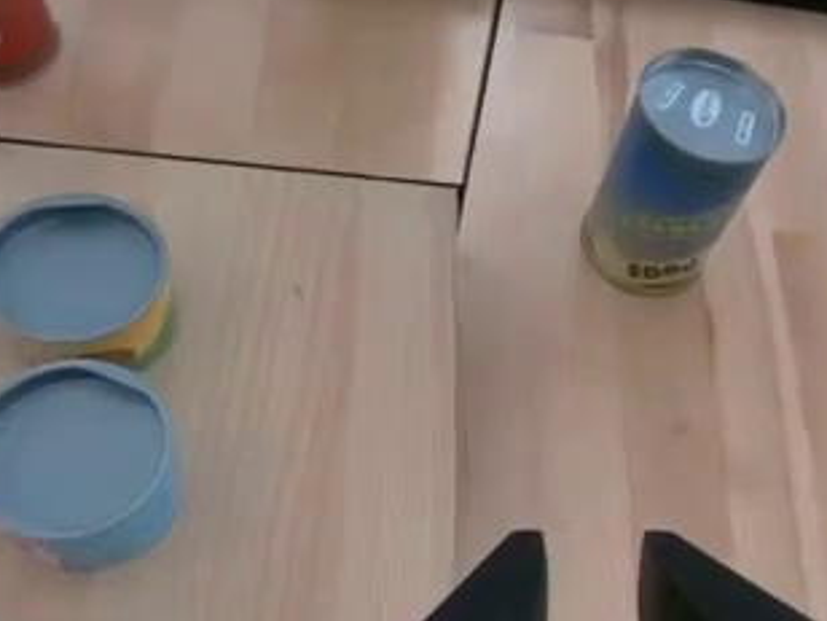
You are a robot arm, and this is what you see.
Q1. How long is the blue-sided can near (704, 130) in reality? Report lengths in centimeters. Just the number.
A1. 11.4

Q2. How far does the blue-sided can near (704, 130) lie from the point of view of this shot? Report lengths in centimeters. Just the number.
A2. 37.2

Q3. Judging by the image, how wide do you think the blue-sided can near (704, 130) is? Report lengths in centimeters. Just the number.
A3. 6.2

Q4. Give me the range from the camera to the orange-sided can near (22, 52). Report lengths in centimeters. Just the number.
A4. 42.3

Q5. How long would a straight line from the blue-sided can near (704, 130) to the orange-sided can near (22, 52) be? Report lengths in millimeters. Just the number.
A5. 333

